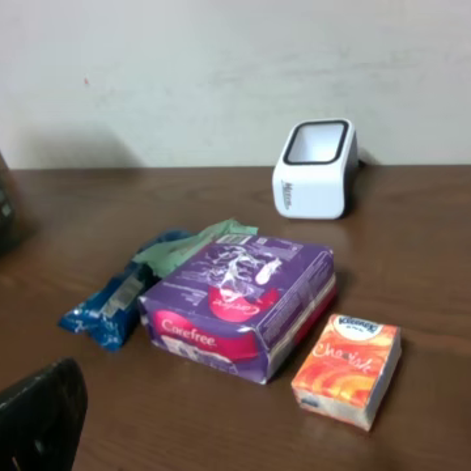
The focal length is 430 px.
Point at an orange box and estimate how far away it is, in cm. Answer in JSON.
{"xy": [342, 378], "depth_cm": 27.1}
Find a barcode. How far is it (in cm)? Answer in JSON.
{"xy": [237, 240], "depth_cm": 38.7}
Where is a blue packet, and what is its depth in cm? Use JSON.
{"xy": [104, 315], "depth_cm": 36.7}
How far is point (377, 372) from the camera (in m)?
0.27
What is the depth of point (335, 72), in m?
0.58
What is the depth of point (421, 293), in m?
0.37
